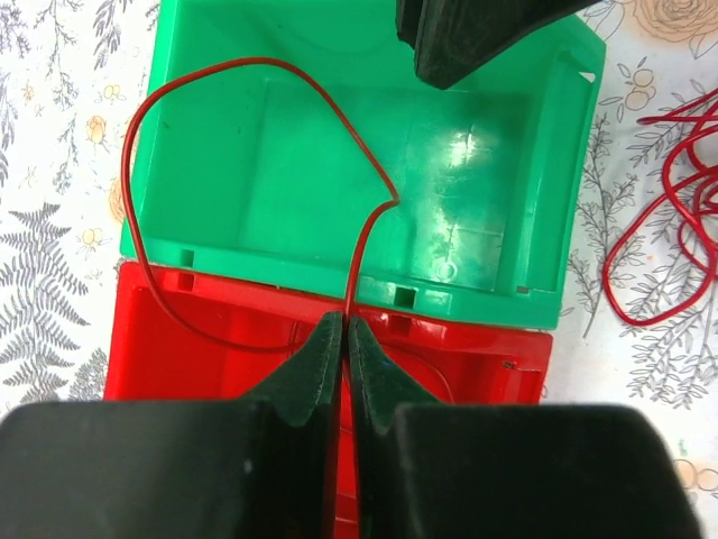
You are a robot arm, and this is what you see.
For my depth test, please say which of the red bin at <158, 359> and pixel <421, 57> is the farther object. Tell me briefly.
=> Looks like the red bin at <158, 359>.
Give me the direct distance from the red bin at <158, 359> to pixel <421, 57>. A rough figure will do. Tell me briefly.
=> They're about 17 centimetres apart.
How far are pixel <498, 246> and pixel <248, 258> from each other? A rough figure will do. Tell me briefly.
=> Around 12 centimetres, point to point.
hey which is further back, pixel <577, 356> or pixel <571, 90>
Tell me briefly.
=> The more distant is pixel <577, 356>.
I'd like the distance from the camera to pixel <248, 258>. A rough figure will do. Tell me briefly.
=> It's 17 centimetres away.
